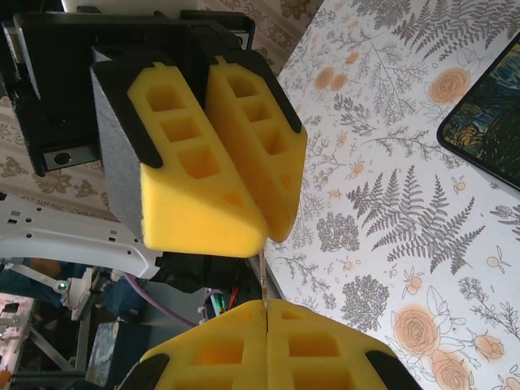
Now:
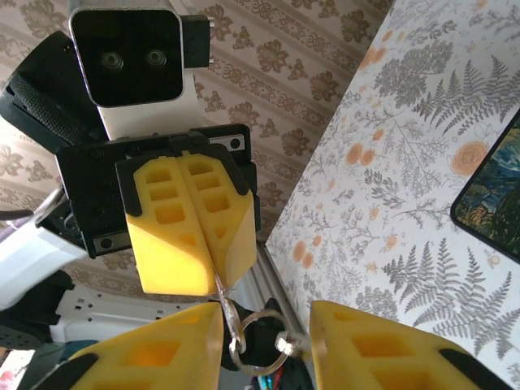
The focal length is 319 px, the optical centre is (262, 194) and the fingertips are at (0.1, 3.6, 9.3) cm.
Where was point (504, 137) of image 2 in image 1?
[506, 54]
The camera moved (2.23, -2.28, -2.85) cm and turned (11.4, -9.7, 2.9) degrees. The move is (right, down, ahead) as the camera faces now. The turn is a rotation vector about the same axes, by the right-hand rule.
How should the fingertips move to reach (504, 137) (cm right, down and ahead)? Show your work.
Match in image 1: (506, 54)
Lens distortion: small
With the camera's turn undone = (506, 54) rotated by (-11.4, 9.7, -2.9) degrees = (574, 95)
Shift in x = 574 - 504 = 70 px
Pixels from centre = 574 - 262 = 312 px
Depth = (focal length * move right - pixels from centre * move ahead) / shift = (319 * 2.23 - 312 * (-2.85)) / 70 = (711.37 - (-889.2)) / 70 = 1600.57 / 70 = 22.9 cm
Right of the camera: about 17.7 cm
Down from the camera: about -4.2 cm
Offset = (right, down, depth) - fingertips = (17.7, -4.2, 22.9) - (0.1, 3.6, 9.3) = (17.6, -7.8, 13.6) cm
Is that point where the fingertips would close? no
